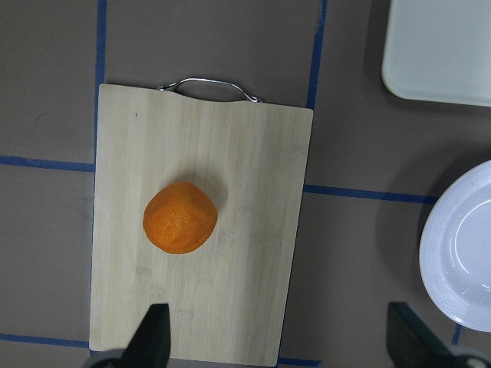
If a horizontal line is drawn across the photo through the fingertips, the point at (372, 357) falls below it.
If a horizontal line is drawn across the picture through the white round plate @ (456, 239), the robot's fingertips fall below it.
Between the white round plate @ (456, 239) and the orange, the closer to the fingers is the orange.
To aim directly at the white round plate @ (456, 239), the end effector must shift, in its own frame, down.
